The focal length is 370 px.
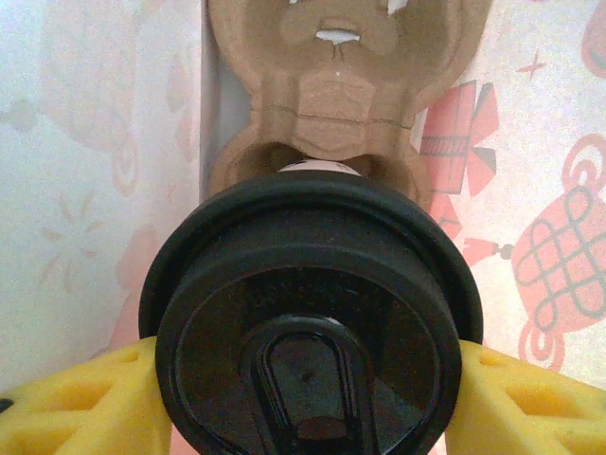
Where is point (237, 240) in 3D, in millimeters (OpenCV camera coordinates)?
(-14, 3, 81)

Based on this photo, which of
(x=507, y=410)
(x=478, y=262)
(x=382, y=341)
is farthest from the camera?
(x=478, y=262)

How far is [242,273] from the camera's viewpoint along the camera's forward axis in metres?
0.075

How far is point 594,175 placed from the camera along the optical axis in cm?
8.9

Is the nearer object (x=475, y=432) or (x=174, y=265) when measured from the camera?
(x=475, y=432)

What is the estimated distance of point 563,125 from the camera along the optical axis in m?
0.099

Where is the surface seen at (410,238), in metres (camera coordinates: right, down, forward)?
(0.026, 0.003, 0.090)

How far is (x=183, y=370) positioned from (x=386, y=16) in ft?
0.593

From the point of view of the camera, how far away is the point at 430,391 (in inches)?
3.23

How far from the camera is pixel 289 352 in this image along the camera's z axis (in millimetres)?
83

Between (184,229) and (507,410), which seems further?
(184,229)

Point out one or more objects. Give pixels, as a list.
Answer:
- printed paper bag (559,189)

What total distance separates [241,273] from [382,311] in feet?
0.101

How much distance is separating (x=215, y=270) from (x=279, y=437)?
0.048 metres

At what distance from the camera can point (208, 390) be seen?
0.087 m

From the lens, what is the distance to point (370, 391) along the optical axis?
85mm

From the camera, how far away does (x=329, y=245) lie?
0.074 m

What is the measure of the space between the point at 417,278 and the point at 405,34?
0.481 ft
